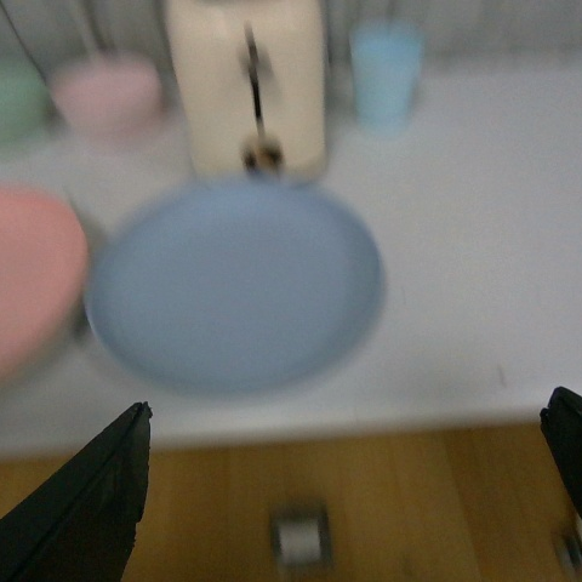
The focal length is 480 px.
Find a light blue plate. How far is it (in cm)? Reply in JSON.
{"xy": [238, 285], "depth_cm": 43.1}
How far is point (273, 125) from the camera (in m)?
0.42
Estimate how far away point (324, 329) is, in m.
0.39
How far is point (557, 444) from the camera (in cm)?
9.5
